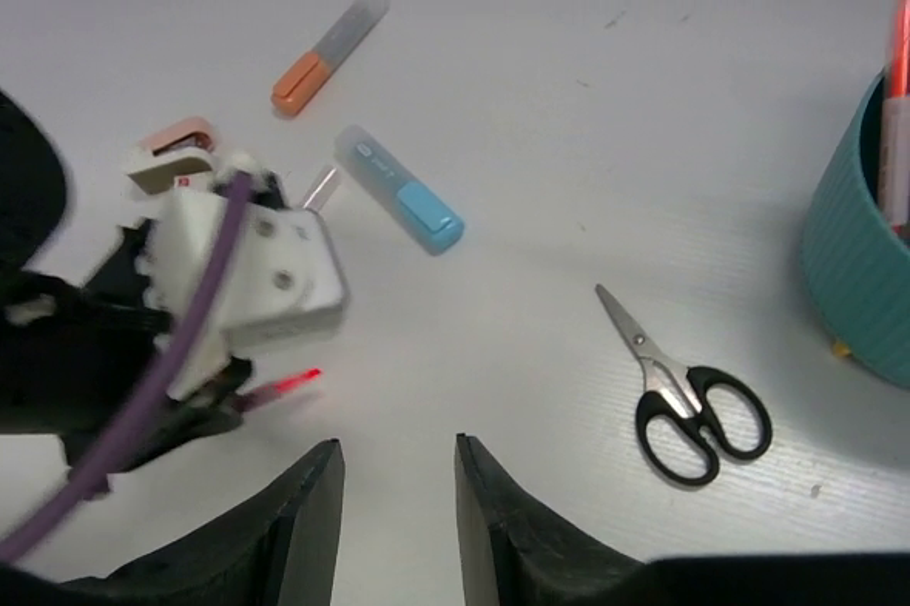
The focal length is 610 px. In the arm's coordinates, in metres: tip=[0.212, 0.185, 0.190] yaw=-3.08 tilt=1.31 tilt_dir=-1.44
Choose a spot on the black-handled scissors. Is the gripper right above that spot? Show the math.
Black-handled scissors: pixel (691, 398)
Where the gripper would land: (503, 551)
Offset right in the image ≈ 0.098 m
Offset up in the image ≈ 0.067 m
Image right, in the arm's axes = (cos(yaw), sin(yaw)) = (cos(-3.08), sin(-3.08)) = (-0.998, -0.062)
Image up, in the arm's axes = (-sin(yaw), cos(yaw)) = (0.062, -0.998)
Move = offset right × image right + offset up × image up = 0.098 × (-0.998, -0.062) + 0.067 × (0.062, -0.998) = (-0.094, -0.073) m
New position = tip + move = (0.212, 0.185) + (-0.094, -0.073) = (0.118, 0.112) m
Length of the move = √((-0.094)² + (-0.073)²) = 0.119 m
Lined up (within 0.02 m)? 0.119 ≥ 0.02, so no
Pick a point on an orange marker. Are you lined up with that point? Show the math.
Orange marker: pixel (329, 57)
Where the gripper would land: (503, 551)
Offset right in the image ≈ -0.097 m
Offset up in the image ≈ 0.343 m
Image right, in the arm's axes = (cos(yaw), sin(yaw)) = (cos(-3.08), sin(-3.08)) = (-0.998, -0.062)
Image up, in the arm's axes = (-sin(yaw), cos(yaw)) = (0.062, -0.998)
Move = offset right × image right + offset up × image up = -0.097 × (-0.998, -0.062) + 0.343 × (0.062, -0.998) = (0.118, -0.336) m
New position = tip + move = (0.212, 0.185) + (0.118, -0.336) = (0.330, -0.151) m
Length of the move = √(0.118² + (-0.336)²) = 0.356 m
Lined up (within 0.02 m)? 0.356 ≥ 0.02, so no
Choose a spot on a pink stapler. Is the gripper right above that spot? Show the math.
Pink stapler: pixel (175, 153)
Where the gripper would land: (503, 551)
Offset right in the image ≈ -0.203 m
Offset up in the image ≈ 0.270 m
Image right, in the arm's axes = (cos(yaw), sin(yaw)) = (cos(-3.08), sin(-3.08)) = (-0.998, -0.062)
Image up, in the arm's axes = (-sin(yaw), cos(yaw)) = (0.062, -0.998)
Move = offset right × image right + offset up × image up = -0.203 × (-0.998, -0.062) + 0.270 × (0.062, -0.998) = (0.219, -0.257) m
New position = tip + move = (0.212, 0.185) + (0.219, -0.257) = (0.431, -0.072) m
Length of the move = √(0.219² + (-0.257)²) = 0.338 m
Lined up (within 0.02 m)? 0.338 ≥ 0.02, so no
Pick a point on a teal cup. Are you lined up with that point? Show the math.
Teal cup: pixel (862, 228)
Where the gripper would land: (503, 551)
Offset right in the image ≈ 0.155 m
Offset up in the image ≈ 0.097 m
Image right, in the arm's axes = (cos(yaw), sin(yaw)) = (cos(-3.08), sin(-3.08)) = (-0.998, -0.062)
Image up, in the arm's axes = (-sin(yaw), cos(yaw)) = (0.062, -0.998)
Move = offset right × image right + offset up × image up = 0.155 × (-0.998, -0.062) + 0.097 × (0.062, -0.998) = (-0.149, -0.106) m
New position = tip + move = (0.212, 0.185) + (-0.149, -0.106) = (0.063, 0.079) m
Length of the move = √((-0.149)² + (-0.106)²) = 0.183 m
Lined up (within 0.02 m)? 0.183 ≥ 0.02, so no
